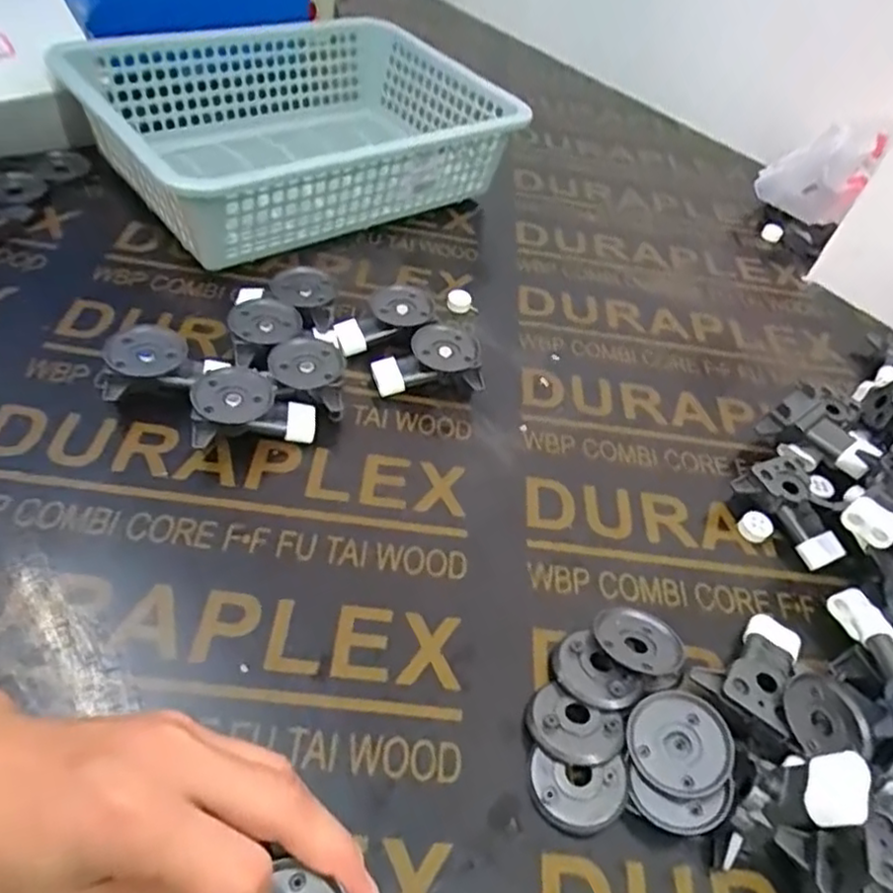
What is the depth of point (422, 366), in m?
0.418
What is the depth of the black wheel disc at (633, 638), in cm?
32.5
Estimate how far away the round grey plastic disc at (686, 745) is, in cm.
29.3
